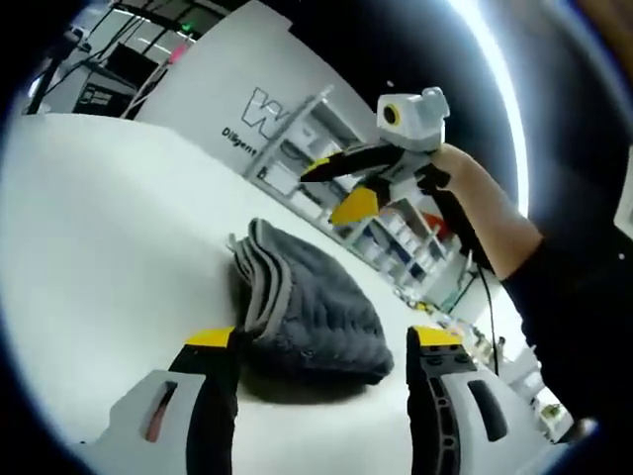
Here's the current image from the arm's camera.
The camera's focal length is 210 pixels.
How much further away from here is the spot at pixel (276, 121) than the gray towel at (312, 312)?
My estimate is 7.3 feet.

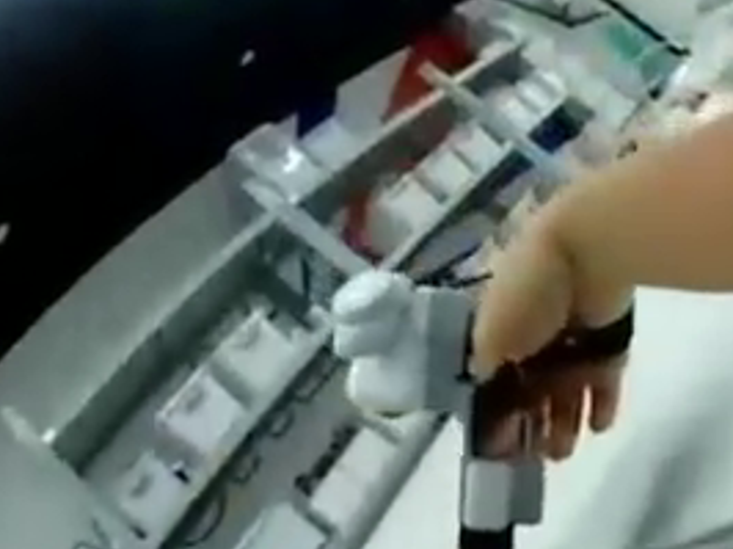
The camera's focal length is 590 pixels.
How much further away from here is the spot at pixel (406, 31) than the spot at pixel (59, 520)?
My estimate is 7.2 feet.

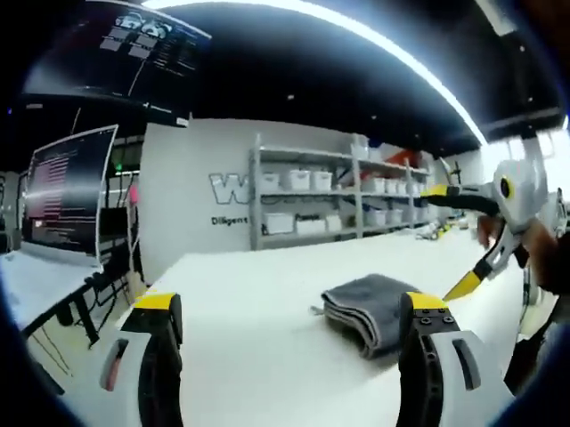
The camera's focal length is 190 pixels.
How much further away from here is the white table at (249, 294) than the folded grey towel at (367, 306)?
My estimate is 0.7 feet.

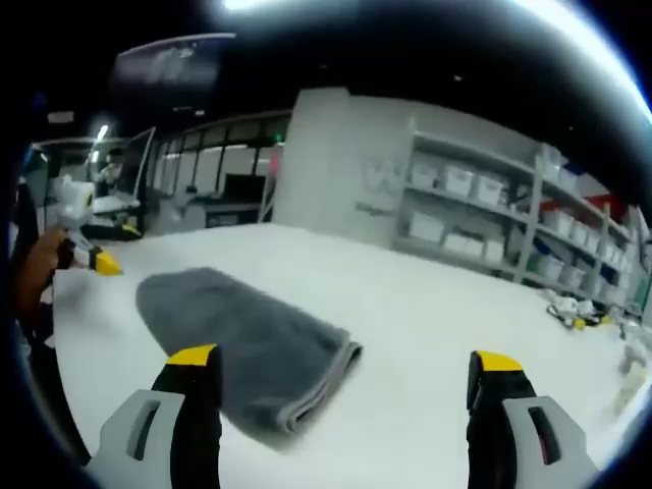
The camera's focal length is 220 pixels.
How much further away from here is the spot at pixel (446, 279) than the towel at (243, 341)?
My estimate is 1.7 feet.

